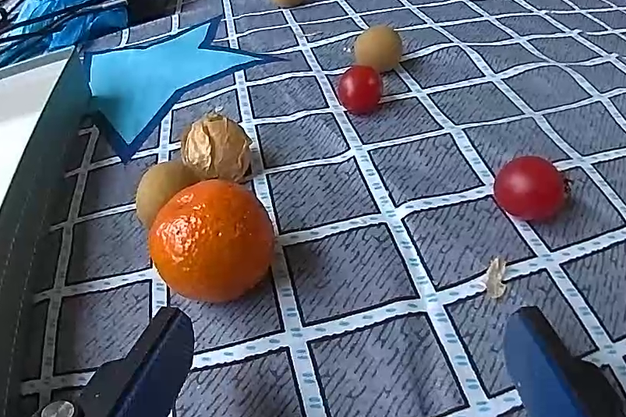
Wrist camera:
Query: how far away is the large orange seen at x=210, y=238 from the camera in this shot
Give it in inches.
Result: Roughly 5.1 inches.
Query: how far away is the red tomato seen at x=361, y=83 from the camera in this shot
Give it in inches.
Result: Roughly 8.4 inches.
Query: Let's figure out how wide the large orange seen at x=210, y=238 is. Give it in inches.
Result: Roughly 1.5 inches.
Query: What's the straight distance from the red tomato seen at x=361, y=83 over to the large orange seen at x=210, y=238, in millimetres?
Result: Roughly 114 millimetres.
